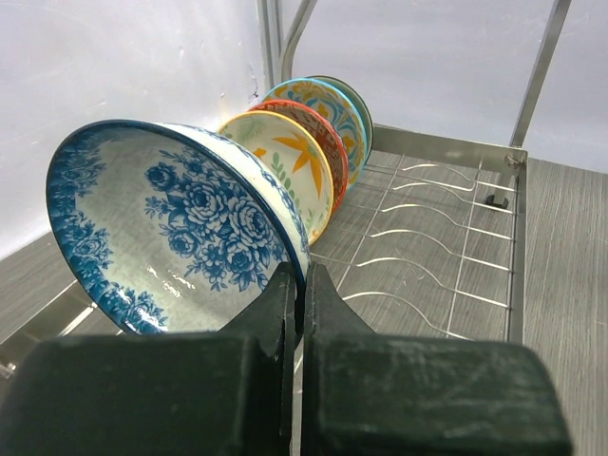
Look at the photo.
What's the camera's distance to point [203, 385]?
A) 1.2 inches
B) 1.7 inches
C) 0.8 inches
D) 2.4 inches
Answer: A
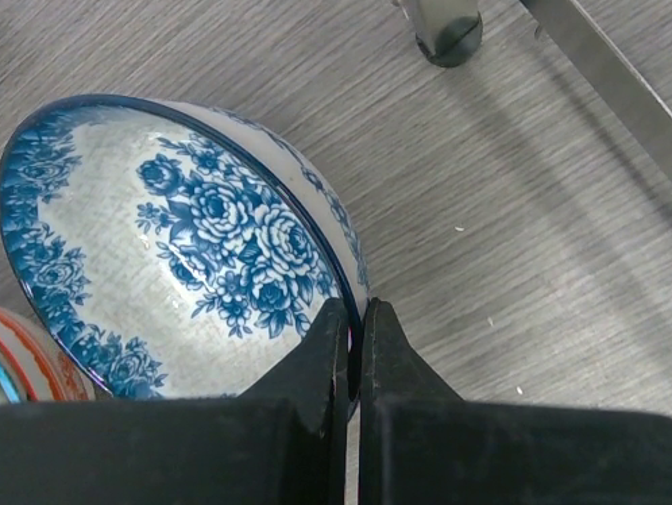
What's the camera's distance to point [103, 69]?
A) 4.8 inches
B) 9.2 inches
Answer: B
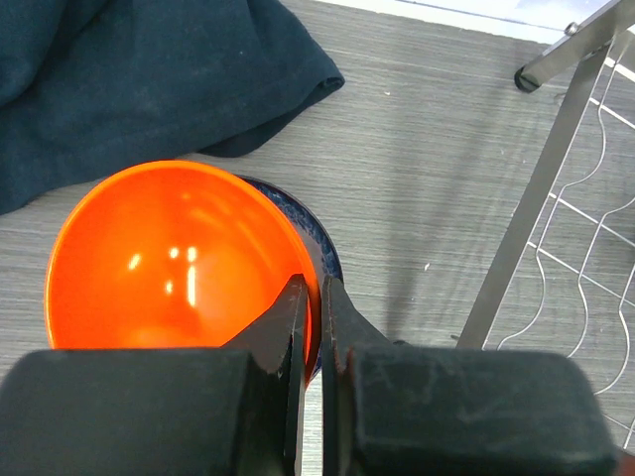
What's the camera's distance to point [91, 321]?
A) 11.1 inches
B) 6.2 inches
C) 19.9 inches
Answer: B
